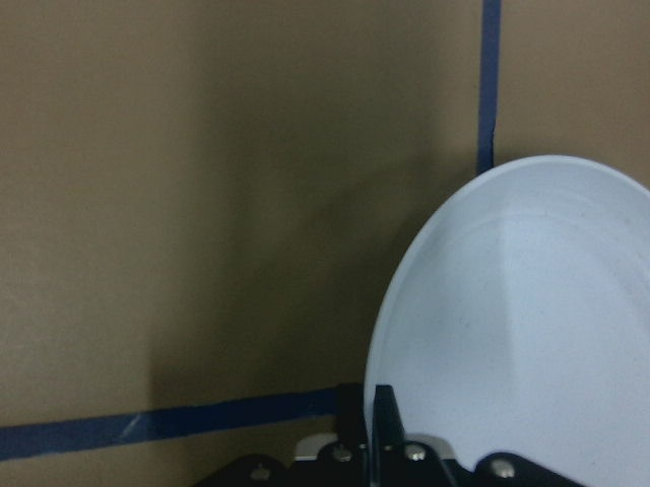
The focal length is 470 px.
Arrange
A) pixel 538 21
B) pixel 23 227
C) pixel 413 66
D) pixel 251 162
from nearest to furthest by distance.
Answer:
pixel 23 227 → pixel 251 162 → pixel 413 66 → pixel 538 21

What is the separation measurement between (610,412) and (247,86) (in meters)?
0.218

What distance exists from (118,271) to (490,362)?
5.95 inches

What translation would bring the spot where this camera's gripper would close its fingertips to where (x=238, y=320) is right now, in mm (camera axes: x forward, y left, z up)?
(1, 43, 32)

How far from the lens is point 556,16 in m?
0.214

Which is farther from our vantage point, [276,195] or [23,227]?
[276,195]

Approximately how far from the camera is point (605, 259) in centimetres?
21.9

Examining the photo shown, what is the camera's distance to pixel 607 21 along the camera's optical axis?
227 mm

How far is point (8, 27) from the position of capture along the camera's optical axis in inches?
5.21

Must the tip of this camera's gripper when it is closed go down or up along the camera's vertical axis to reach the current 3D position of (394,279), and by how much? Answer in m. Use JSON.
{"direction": "up", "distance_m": 0.045}

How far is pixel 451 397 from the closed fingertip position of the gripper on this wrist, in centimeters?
5.1

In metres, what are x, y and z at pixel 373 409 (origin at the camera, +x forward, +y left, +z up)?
(0.142, -0.014, -0.049)

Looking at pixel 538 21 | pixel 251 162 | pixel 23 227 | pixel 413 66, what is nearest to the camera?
pixel 23 227

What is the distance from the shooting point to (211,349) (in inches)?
6.21

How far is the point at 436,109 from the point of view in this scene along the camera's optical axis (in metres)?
0.190

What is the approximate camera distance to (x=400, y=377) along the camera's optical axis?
0.182 metres

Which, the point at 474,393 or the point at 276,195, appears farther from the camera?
the point at 474,393

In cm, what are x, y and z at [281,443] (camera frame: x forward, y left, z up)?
(16.8, 1.6, -7.1)

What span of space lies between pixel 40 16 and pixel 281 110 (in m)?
0.075

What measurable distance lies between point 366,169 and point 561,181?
0.083 m

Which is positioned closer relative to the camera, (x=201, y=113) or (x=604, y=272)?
(x=201, y=113)

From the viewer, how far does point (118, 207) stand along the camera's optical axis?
0.476 ft

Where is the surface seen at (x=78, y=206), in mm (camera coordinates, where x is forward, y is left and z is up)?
(141, 75, 12)

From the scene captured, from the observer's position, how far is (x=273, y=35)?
16.2 centimetres

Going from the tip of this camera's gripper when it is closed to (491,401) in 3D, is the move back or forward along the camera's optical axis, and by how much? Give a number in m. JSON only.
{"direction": "forward", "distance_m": 0.041}

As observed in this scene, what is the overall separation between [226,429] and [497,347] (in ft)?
0.382

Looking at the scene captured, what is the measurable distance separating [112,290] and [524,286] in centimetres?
16.5
